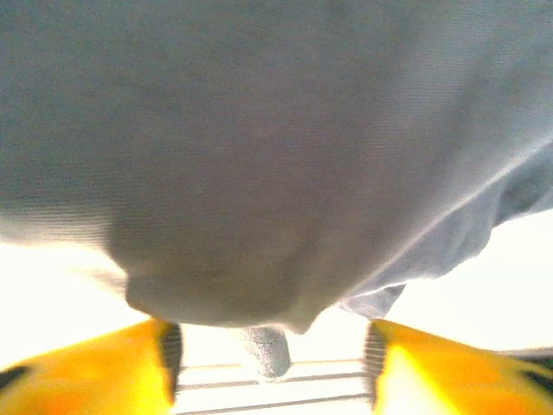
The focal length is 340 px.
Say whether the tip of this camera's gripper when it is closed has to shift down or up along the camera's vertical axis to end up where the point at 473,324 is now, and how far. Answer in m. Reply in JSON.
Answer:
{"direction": "down", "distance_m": 0.053}

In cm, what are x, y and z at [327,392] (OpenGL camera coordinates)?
(4.0, -13.1, -24.2)

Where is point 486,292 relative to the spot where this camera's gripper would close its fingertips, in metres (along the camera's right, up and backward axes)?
(0.149, -0.023, -0.140)

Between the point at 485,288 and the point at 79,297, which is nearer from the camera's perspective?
the point at 79,297

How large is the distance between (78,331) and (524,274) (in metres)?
0.278

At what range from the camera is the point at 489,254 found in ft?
0.678

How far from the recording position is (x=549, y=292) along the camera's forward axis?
0.868 feet

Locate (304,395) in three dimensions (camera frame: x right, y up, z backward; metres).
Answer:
(0.023, -0.128, -0.234)

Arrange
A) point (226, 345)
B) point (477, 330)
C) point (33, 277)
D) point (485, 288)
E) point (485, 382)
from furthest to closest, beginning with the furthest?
point (477, 330) > point (485, 288) > point (226, 345) > point (33, 277) > point (485, 382)

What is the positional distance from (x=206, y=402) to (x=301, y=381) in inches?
2.45

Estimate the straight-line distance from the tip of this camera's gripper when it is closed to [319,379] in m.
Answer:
0.159

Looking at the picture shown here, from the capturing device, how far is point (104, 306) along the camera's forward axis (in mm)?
143

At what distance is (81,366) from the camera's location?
0.069m

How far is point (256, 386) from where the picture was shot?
8.30 inches

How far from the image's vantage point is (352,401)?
0.868 ft

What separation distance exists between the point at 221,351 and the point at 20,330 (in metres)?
0.093

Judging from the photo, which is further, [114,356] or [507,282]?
[507,282]

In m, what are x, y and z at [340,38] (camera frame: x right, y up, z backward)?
(0.021, 0.052, -0.103)

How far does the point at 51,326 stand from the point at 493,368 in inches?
6.16

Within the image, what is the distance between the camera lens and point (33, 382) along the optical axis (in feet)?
0.195

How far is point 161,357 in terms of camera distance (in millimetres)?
75

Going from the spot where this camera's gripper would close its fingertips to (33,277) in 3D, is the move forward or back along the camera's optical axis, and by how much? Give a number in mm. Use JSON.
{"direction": "forward", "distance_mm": 32}

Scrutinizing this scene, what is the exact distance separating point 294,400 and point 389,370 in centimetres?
19.2

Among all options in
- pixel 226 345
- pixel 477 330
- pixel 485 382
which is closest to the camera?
pixel 485 382

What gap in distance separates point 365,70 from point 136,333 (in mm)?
98

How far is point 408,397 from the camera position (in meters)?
0.062
